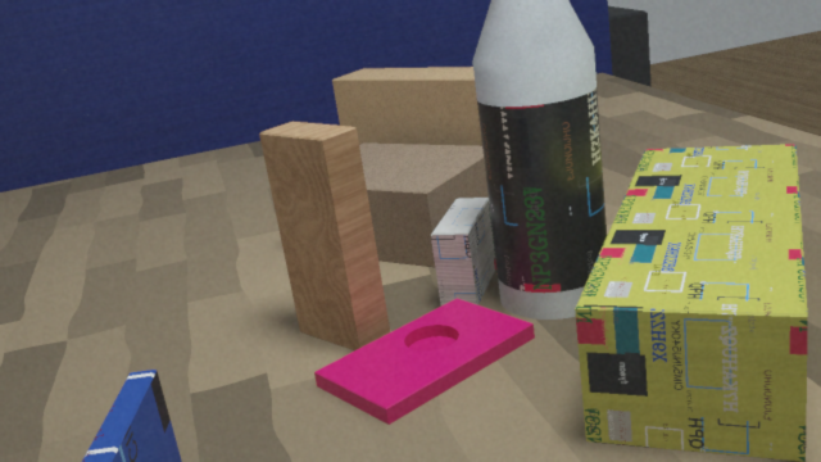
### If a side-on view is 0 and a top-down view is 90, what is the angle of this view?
Approx. 20°

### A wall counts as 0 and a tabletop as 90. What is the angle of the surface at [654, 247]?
Approx. 90°

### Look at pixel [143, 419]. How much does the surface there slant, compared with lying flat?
Approx. 90°

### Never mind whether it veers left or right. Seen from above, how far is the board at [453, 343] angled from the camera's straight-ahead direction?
Approx. 52°

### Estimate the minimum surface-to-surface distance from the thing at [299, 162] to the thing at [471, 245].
Approx. 3.7 centimeters

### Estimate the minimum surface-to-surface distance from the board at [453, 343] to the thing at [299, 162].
Approx. 0.8 centimeters

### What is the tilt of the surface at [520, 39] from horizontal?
Approx. 66°

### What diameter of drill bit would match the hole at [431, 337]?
Approx. 2.7 centimeters

